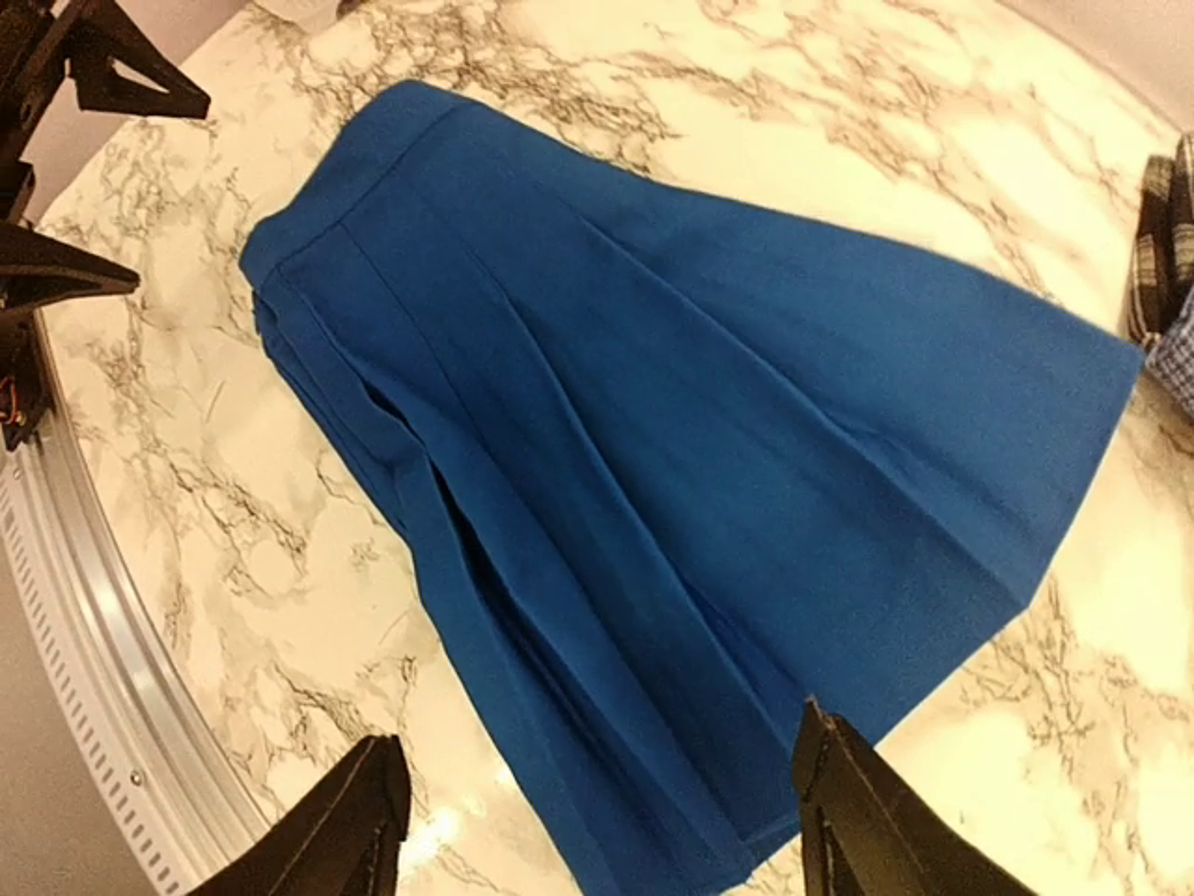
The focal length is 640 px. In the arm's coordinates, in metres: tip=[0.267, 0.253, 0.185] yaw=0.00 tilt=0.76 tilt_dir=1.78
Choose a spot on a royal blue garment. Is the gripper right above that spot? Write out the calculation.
Royal blue garment: at (715, 462)
Spot straight below the gripper: (663, 683)
Gap right in the picture ≈ 0.025 m
Gap up in the picture ≈ 0.090 m
Picture right, in the arm's axes = (cos(yaw), sin(yaw)) = (cos(0.00), sin(0.00)) = (1.000, 0.000)
Picture up, in the arm's axes = (-sin(yaw), cos(yaw)) = (0.000, 1.000)
Move = gap right * picture right + gap up * picture up = 0.025 * (1.000, 0.000) + 0.090 * (0.000, 1.000) = (0.025, 0.090) m
New position = tip + move = (0.267, 0.253) + (0.025, 0.090) = (0.292, 0.343) m
Length of the move = sqrt(0.025^2 + 0.090^2) = 0.093 m
Lined up (within 0.02 m)? 0.093 >= 0.02, so no
